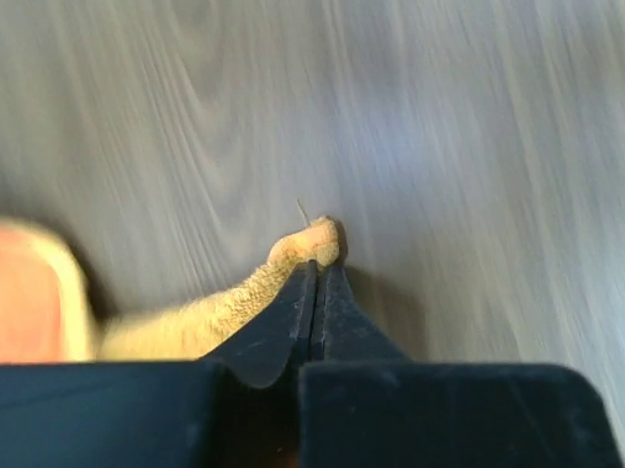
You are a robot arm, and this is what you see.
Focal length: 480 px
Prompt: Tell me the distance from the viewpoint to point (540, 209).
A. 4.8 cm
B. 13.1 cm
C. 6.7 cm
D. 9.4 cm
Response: B.

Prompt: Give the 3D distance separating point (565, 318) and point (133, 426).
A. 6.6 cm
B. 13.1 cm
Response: B.

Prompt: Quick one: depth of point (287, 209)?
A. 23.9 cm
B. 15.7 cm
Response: B.

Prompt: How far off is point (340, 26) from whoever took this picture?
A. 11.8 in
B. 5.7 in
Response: B.

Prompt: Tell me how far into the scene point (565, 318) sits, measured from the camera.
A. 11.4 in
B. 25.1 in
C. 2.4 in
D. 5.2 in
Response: D.

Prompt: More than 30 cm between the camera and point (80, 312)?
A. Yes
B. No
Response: B.

